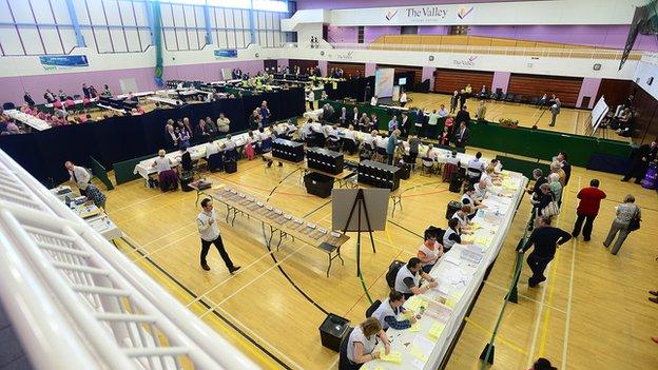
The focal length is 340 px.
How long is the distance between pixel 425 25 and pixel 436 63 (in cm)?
531

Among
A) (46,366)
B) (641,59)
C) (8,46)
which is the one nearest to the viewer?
(46,366)

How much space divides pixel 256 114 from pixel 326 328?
14411mm

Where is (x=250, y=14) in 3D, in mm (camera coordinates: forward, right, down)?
(39594, -9190, -19984)

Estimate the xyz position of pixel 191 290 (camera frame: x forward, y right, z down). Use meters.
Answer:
(8.01, -3.26, 2.49)

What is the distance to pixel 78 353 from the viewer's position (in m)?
0.77

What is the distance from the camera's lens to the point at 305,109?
24094 mm

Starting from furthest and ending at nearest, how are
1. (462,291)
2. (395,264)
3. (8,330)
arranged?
(395,264)
(462,291)
(8,330)

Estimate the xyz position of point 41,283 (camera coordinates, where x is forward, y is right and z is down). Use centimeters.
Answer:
(112, -95, 32)

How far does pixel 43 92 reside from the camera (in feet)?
82.3

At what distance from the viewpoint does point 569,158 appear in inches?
598

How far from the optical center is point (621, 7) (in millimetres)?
23391

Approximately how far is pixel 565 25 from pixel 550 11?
2718mm

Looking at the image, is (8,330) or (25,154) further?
(25,154)

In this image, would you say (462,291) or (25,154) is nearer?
(462,291)

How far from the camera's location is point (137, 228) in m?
10.5

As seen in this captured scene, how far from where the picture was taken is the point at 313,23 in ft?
133

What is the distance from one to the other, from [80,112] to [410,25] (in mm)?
30062

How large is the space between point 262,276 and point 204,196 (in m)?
5.16

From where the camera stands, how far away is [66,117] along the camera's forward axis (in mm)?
21250

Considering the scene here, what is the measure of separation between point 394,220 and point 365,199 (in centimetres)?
389

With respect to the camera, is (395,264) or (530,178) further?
(530,178)

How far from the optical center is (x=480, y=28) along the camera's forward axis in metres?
31.7
